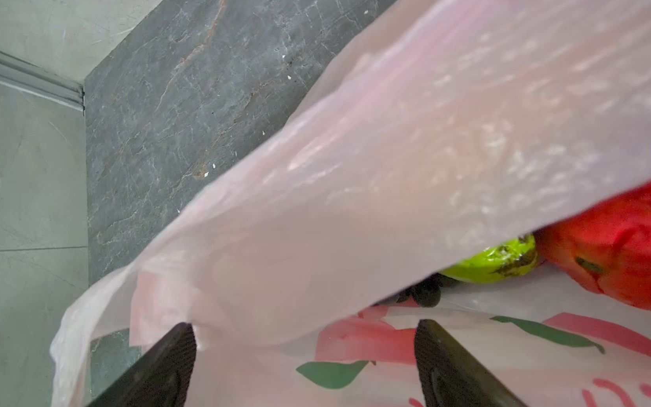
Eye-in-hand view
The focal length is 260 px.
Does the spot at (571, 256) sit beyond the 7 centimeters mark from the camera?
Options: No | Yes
Yes
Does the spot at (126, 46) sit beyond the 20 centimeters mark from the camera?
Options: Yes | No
Yes
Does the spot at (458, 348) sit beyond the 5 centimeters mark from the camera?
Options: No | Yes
Yes
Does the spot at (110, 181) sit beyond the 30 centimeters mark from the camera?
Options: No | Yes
Yes
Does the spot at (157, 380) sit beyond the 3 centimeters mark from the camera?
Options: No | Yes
Yes
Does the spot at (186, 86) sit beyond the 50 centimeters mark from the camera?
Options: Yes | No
No
